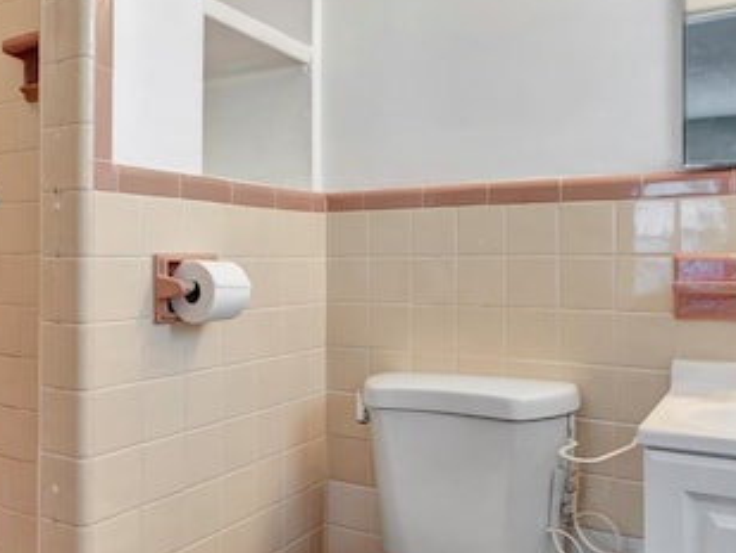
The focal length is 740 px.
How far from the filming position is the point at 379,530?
1.76 metres

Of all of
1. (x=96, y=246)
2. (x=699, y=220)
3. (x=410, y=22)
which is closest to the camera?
(x=96, y=246)

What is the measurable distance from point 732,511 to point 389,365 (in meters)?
0.85

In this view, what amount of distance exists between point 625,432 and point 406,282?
1.90 ft

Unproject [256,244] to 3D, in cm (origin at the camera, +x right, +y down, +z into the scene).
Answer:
(-25, -7, 163)

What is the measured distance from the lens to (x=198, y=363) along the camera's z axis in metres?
1.45

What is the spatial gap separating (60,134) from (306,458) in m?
0.99

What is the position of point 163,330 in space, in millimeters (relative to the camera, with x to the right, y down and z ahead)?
(-390, 101, 1361)

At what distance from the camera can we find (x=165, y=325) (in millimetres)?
1363

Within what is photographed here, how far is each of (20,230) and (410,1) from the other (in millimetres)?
1087

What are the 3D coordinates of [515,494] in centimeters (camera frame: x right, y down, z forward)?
(28, 43, 147)

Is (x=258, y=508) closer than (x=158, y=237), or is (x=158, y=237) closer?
(x=158, y=237)

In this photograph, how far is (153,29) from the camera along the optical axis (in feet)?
4.49

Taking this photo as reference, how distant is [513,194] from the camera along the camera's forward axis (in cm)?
168

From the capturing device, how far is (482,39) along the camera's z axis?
173cm

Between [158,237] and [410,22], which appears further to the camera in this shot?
[410,22]

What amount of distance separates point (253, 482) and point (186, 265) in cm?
56

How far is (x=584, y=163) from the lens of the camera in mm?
1625

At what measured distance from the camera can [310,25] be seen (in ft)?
6.24

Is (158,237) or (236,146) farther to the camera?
(236,146)

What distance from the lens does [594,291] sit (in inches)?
62.9

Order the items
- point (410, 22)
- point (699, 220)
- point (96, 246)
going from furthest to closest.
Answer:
point (410, 22) → point (699, 220) → point (96, 246)

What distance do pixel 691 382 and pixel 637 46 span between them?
69 cm
